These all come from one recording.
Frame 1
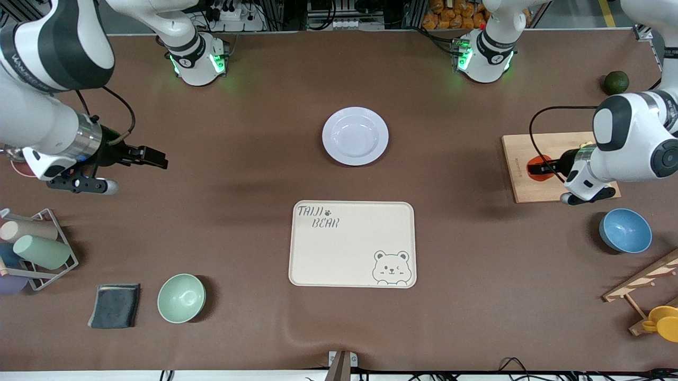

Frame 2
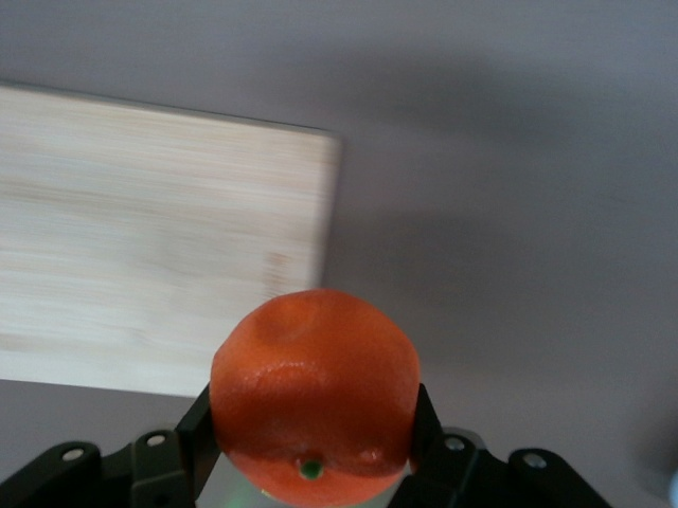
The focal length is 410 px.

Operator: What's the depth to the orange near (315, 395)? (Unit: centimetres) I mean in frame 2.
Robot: 11.8 centimetres
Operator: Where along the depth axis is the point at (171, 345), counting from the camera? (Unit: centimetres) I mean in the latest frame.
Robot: 32.4 centimetres
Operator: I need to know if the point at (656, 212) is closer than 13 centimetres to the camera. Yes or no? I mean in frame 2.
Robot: no
